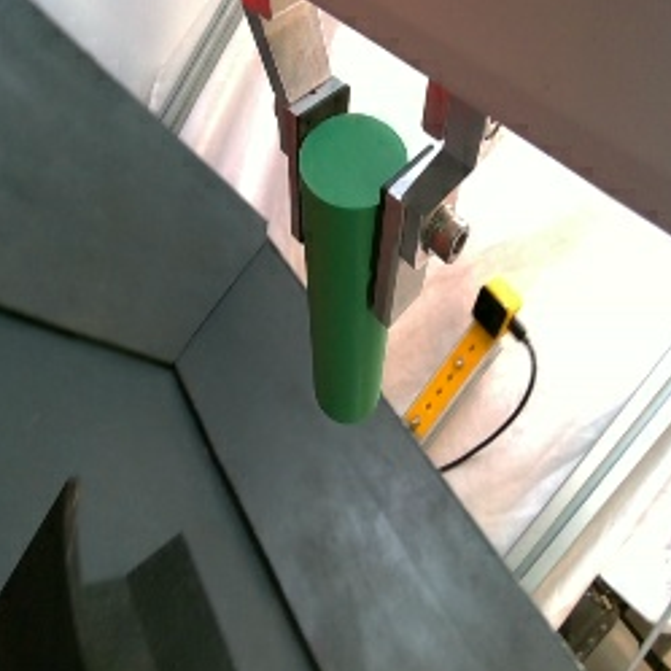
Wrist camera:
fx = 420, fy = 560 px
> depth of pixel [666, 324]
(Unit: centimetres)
48.9 centimetres.
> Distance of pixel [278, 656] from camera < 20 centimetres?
no
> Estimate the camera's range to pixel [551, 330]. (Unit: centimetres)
About 54.0 centimetres.
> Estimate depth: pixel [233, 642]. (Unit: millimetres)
Roughly 314 millimetres from the viewpoint.
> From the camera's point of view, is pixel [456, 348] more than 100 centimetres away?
no
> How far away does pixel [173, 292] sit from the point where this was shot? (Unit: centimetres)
Its depth is about 49.7 centimetres.
